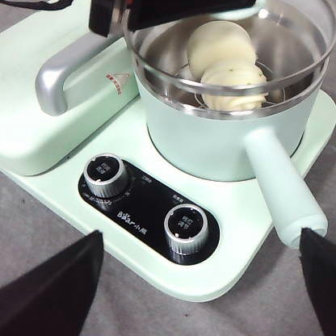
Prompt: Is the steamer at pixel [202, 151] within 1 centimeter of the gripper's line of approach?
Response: no

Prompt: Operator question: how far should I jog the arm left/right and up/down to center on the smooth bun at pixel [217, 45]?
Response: 1.5 centimeters right, 4.6 centimeters up

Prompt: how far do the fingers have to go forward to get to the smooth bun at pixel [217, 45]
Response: around 22.6 centimeters

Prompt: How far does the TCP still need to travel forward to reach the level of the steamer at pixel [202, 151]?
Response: around 16.2 centimeters

